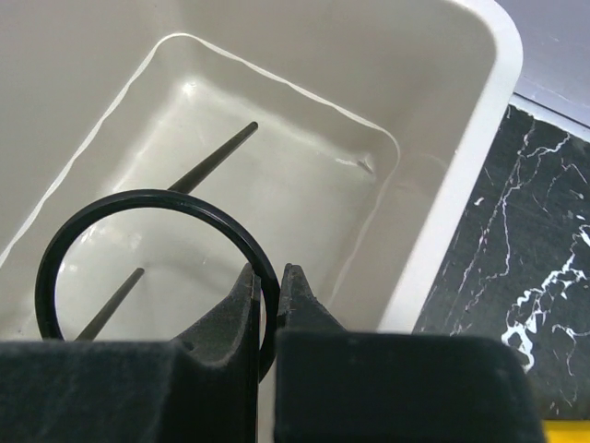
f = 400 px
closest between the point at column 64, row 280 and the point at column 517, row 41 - the point at column 517, row 41
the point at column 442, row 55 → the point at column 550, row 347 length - 21.2 cm
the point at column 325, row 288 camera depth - 27.2 cm
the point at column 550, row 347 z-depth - 27.0 cm
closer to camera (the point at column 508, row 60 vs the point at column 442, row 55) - the point at column 508, row 60
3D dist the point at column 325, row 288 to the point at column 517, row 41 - 17.6 cm
